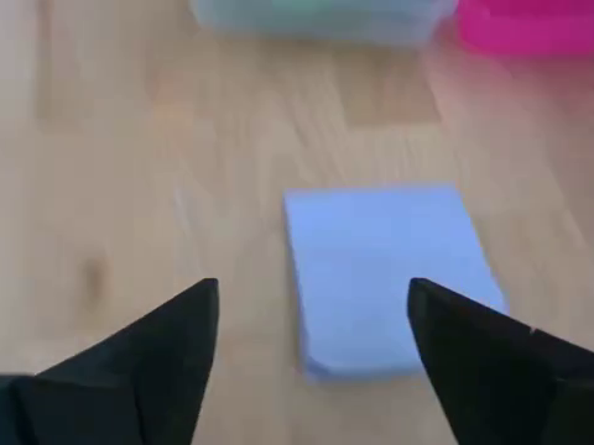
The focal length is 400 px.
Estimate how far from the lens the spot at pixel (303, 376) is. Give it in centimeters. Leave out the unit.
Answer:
15.0
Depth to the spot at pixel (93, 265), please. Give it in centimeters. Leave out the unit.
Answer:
15.7
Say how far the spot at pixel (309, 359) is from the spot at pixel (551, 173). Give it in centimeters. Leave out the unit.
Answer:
14.7
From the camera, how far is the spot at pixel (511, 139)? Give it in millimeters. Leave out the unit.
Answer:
203
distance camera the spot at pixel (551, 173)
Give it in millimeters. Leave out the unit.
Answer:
198
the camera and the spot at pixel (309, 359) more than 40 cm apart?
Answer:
no
